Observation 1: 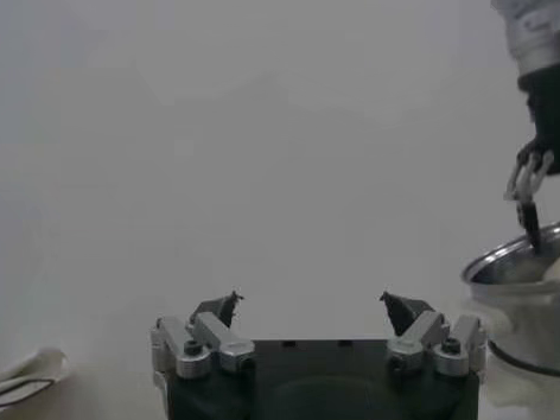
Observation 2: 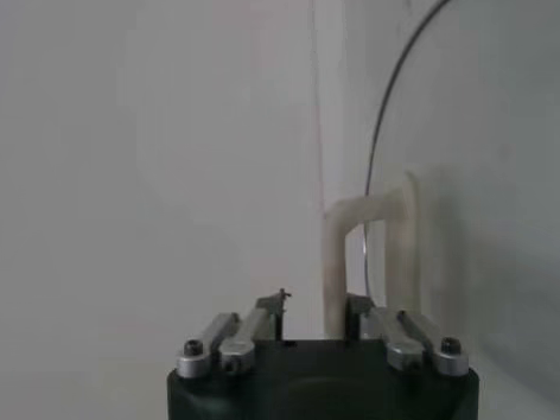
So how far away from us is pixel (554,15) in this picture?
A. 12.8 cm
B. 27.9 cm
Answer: A.
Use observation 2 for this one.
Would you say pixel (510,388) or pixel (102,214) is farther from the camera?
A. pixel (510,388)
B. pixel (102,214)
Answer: B.
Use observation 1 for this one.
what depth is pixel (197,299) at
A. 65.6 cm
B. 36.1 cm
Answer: A.
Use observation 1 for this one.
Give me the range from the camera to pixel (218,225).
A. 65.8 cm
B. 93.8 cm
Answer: A.
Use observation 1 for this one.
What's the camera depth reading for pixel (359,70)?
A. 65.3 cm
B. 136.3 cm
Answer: A.
